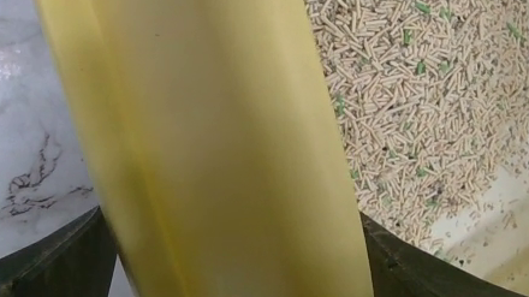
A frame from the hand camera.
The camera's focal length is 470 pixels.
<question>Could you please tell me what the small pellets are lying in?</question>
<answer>The pellets are lying in a yellowish container.</answer>
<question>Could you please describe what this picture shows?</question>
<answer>A close-up view shows a yellow plastic surface between dark gripper fingers, with beige and green pellets on the right and a grey-white marbled surface on the left.</answer>
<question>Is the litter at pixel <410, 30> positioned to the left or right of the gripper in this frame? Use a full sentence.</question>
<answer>The lateral correction needed for the litter at pixel <410, 30> is to the right.</answer>
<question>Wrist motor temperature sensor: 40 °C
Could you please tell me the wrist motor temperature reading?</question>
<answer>40 °C</answer>
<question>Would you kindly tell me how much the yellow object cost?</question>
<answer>I can't tell from the photo.</answer>
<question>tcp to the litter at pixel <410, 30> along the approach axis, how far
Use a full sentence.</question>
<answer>To be level with the litter at pixel <410, 30>, the gripper must still advance 107 millimeters.</answer>
